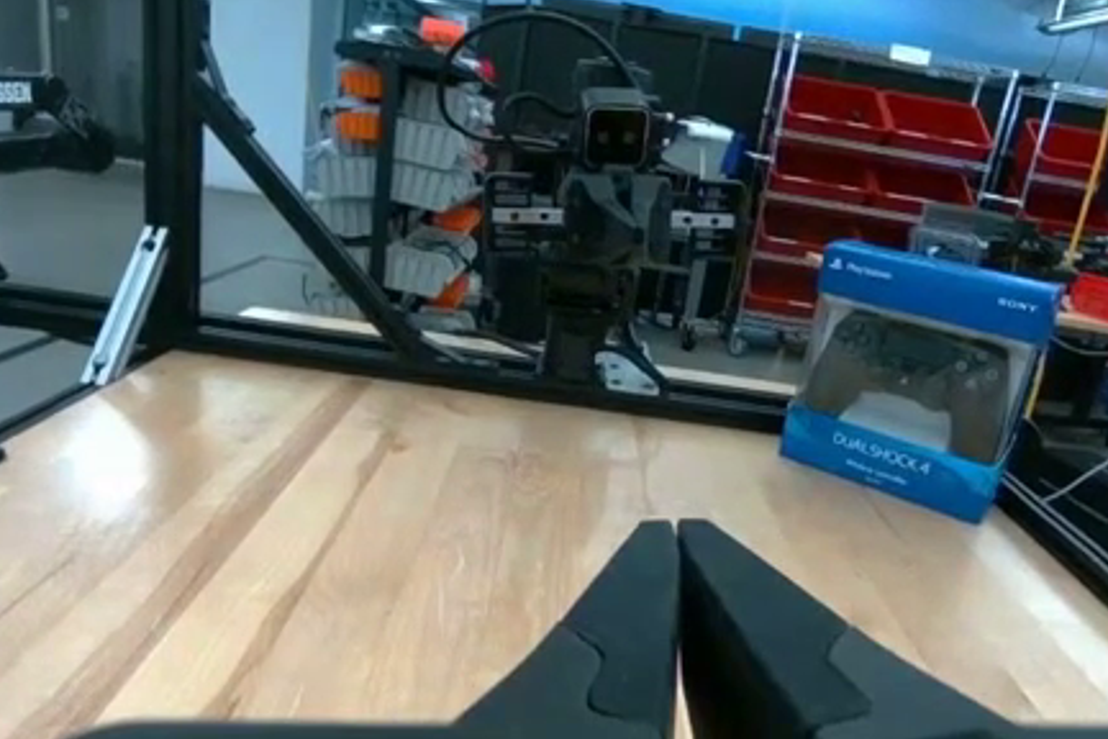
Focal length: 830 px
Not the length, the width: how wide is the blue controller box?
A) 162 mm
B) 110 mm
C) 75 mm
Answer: A
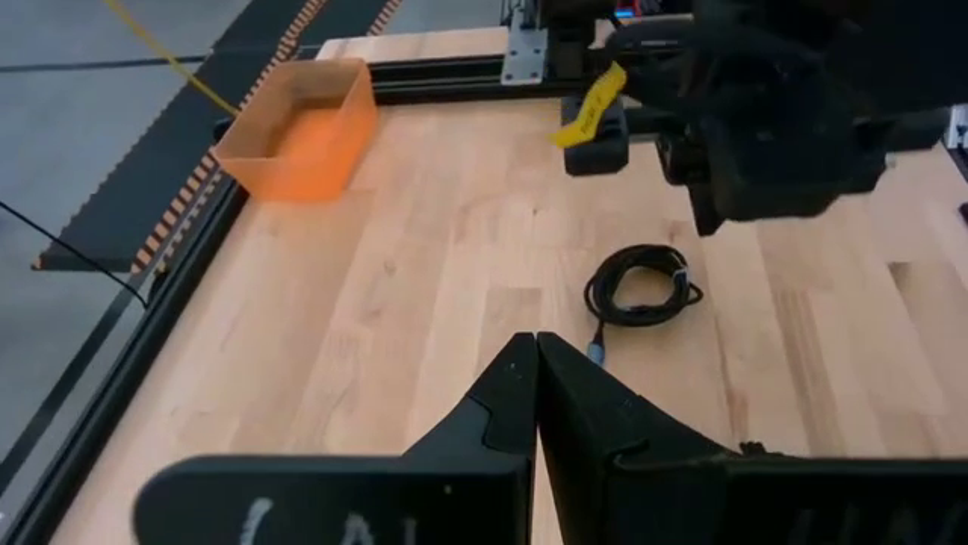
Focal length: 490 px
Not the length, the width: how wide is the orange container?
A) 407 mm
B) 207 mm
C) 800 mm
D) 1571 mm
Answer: B
